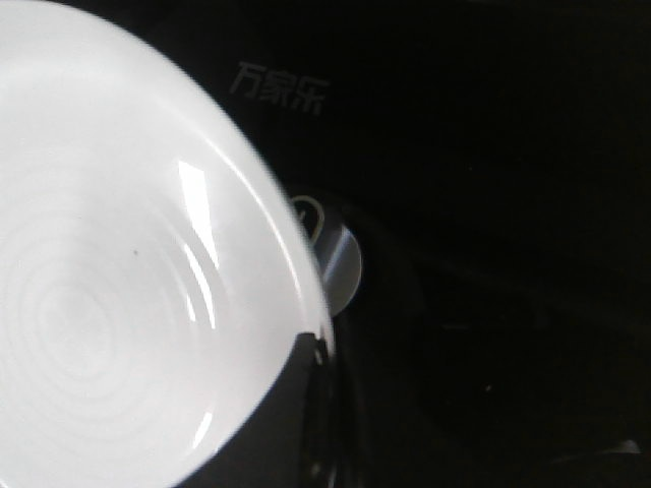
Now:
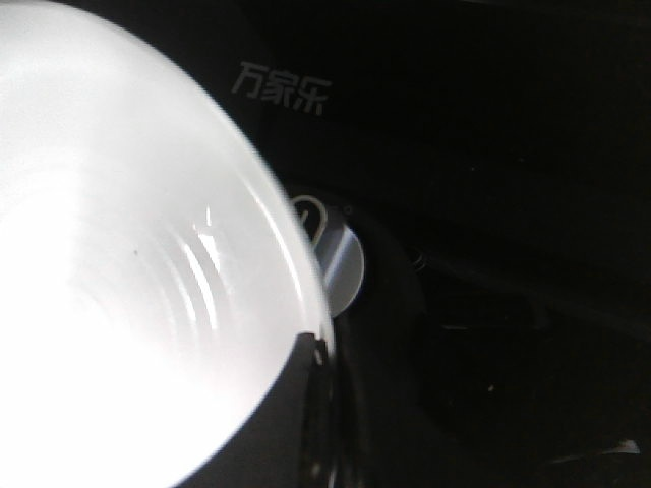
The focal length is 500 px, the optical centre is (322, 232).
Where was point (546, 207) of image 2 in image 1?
[545, 206]
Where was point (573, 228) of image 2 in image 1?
[572, 227]
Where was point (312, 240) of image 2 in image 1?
[311, 240]
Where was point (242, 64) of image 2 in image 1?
[240, 64]
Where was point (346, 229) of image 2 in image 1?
[344, 229]
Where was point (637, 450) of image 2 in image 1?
[637, 450]
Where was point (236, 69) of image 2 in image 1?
[235, 69]
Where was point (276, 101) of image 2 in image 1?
[274, 101]
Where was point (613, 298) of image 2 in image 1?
[613, 297]
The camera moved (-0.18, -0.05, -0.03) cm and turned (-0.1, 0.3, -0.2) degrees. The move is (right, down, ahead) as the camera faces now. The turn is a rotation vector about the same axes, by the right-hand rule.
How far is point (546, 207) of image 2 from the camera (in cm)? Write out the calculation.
Same point in image 1: (545, 206)
Lens distortion: small
Without the rotation = (545, 206) rotated by (0.1, -0.3, 0.2) degrees = (542, 206)
Shift in x = 542 − 546 = -4 px, too small to triangulate
Depth by eye ≈ 17.5 cm
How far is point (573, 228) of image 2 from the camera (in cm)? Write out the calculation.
Same point in image 1: (572, 227)
Lens distortion: small
Without the rotation = (572, 227) rotated by (0.1, -0.3, 0.2) degrees = (569, 227)
Shift in x = 569 − 573 = -4 px, too small to triangulate
Depth by eye ≈ 17.2 cm
